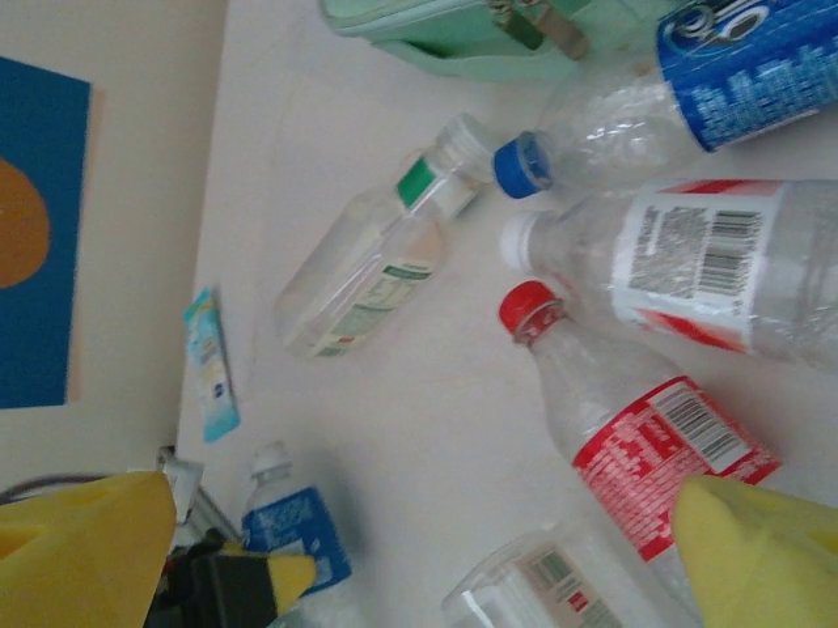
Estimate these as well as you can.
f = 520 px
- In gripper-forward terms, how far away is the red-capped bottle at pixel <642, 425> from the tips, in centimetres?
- Around 8.5 cm forward.
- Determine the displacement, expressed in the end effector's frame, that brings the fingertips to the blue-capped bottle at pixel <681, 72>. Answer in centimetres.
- Shift 9.5 cm right, 6.7 cm up and 14.0 cm forward.
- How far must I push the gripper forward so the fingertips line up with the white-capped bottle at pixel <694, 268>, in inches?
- The white-capped bottle at pixel <694, 268>: 3.8 in.
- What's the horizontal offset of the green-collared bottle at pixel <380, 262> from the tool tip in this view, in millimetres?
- About 26 mm left, I think.
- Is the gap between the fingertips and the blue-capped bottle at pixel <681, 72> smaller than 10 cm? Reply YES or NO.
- NO
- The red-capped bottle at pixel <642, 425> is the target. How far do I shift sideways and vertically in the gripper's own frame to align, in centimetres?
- The alignment correction needed for the red-capped bottle at pixel <642, 425> in gripper coordinates is 8.2 cm right and 5.2 cm down.
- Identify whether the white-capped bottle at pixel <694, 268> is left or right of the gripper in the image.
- Going by the photo, right.
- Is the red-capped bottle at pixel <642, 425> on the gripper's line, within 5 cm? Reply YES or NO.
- NO
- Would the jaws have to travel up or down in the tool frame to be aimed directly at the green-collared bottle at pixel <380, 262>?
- The gripper should go down.
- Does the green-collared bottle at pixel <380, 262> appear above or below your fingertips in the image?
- The green-collared bottle at pixel <380, 262> appears above the fingertips in the image.
